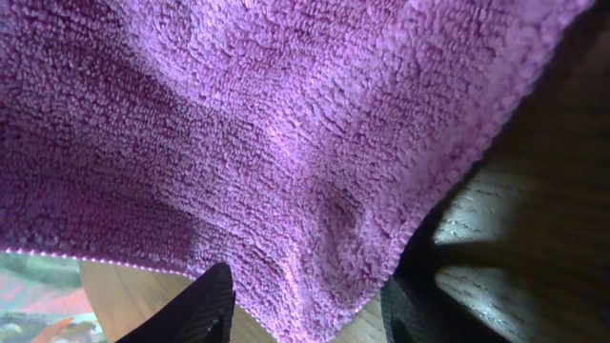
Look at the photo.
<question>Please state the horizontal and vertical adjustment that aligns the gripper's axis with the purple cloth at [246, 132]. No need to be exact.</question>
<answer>It's 0.02 metres to the left and 0.04 metres up in the gripper's frame.</answer>
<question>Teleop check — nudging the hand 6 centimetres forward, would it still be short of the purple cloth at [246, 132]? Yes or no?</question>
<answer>No.</answer>
